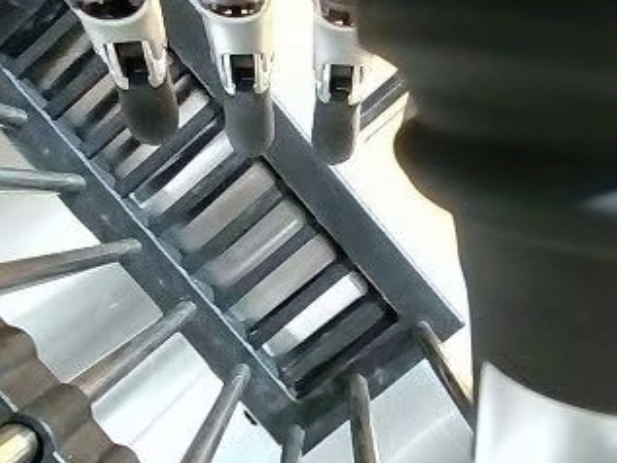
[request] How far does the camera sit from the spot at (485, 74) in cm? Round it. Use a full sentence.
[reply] Along the camera's viewing axis, the spot at (485, 74) is 6 cm out.
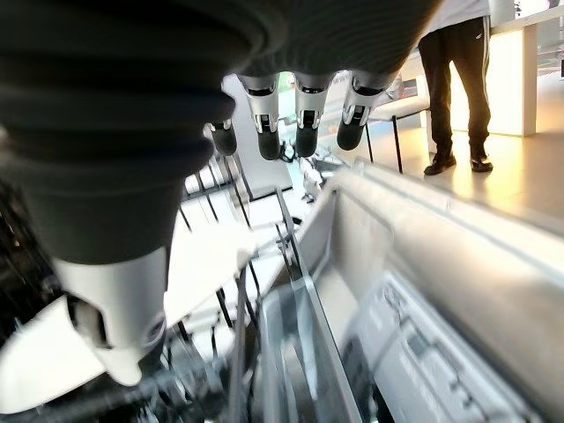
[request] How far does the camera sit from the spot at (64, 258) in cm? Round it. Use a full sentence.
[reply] Along the camera's viewing axis, the spot at (64, 258) is 6 cm out.
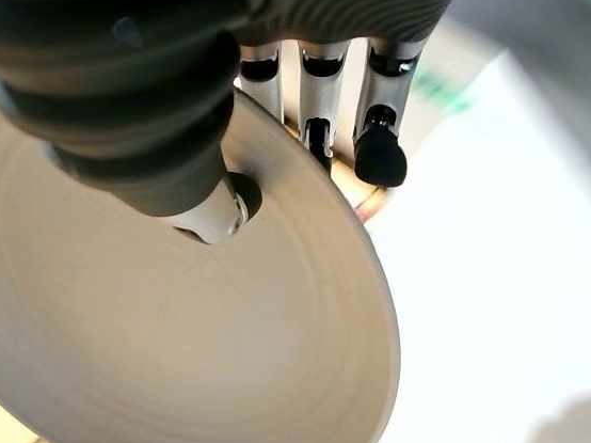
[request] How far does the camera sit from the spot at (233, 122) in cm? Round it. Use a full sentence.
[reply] Along the camera's viewing axis, the spot at (233, 122) is 9 cm out.
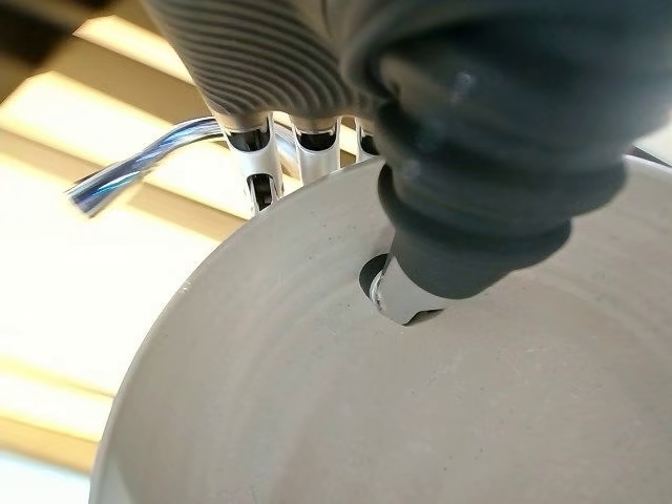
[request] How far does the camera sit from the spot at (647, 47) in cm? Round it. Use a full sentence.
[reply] Along the camera's viewing axis, the spot at (647, 47) is 4 cm out.
